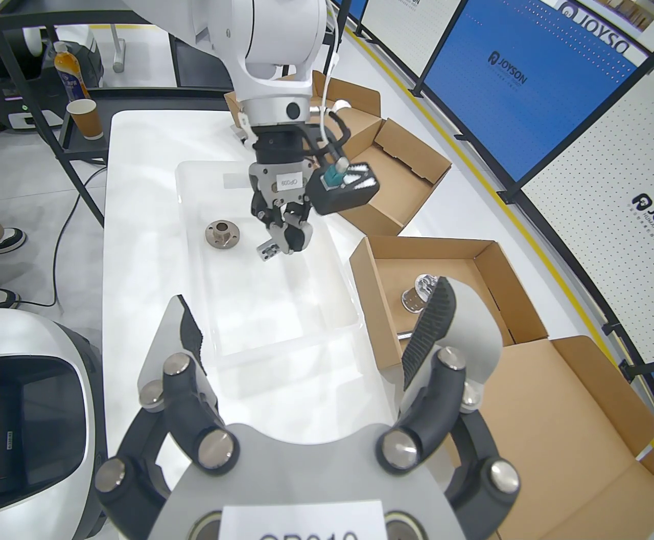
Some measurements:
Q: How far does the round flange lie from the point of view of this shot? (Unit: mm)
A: About 390 mm.
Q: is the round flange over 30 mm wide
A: Yes.
